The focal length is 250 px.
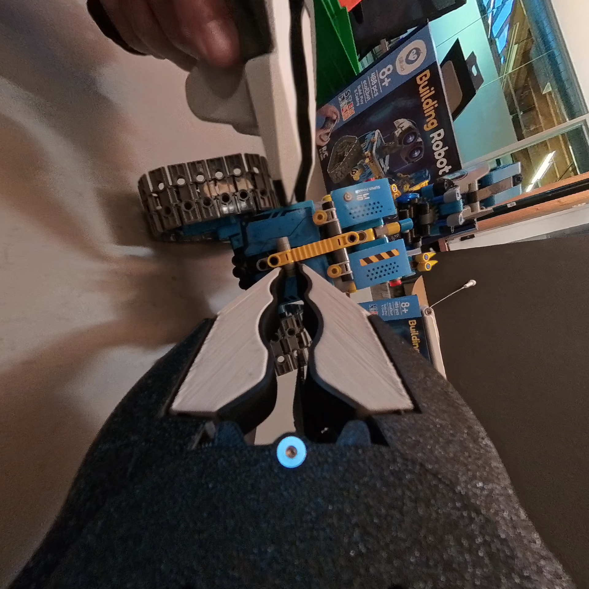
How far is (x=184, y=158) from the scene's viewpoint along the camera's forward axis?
8.74 inches

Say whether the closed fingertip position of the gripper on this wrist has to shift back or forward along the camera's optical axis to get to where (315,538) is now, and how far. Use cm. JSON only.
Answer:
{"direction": "back", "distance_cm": 11.2}

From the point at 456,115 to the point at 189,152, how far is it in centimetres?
196.4

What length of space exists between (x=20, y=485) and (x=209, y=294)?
0.144 metres

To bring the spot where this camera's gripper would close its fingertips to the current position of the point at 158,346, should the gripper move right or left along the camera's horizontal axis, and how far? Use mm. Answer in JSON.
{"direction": "left", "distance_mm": 93}

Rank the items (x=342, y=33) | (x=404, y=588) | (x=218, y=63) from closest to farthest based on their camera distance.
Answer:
(x=404, y=588) < (x=218, y=63) < (x=342, y=33)

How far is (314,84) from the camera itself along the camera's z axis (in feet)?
0.527

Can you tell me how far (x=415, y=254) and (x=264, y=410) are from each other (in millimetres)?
160

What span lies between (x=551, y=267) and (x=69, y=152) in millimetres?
582

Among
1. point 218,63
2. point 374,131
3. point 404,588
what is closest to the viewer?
point 404,588

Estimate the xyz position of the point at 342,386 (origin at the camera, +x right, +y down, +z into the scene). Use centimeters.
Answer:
(1.4, 2.6, 6.9)

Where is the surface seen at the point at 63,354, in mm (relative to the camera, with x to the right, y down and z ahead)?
(-121, 31, 130)

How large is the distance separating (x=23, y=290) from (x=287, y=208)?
0.144 m

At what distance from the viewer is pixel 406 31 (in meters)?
0.900

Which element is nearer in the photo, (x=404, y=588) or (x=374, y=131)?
(x=404, y=588)

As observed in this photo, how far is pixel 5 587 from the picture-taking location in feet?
0.331

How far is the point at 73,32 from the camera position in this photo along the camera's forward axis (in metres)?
0.166

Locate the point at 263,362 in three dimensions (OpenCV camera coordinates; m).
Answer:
(-0.010, 0.021, 0.076)

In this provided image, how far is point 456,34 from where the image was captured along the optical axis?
339.2cm

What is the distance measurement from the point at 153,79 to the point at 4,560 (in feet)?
1.024

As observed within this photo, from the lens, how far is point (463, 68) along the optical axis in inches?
57.59

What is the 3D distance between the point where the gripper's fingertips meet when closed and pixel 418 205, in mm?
105

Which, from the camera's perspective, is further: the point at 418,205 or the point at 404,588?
the point at 418,205

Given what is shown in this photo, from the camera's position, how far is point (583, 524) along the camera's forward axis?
298mm

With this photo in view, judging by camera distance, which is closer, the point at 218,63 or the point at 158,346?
the point at 218,63

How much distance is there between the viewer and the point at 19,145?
5.19 inches

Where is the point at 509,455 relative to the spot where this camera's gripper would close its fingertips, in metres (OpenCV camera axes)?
(0.287, 0.229, 0.177)
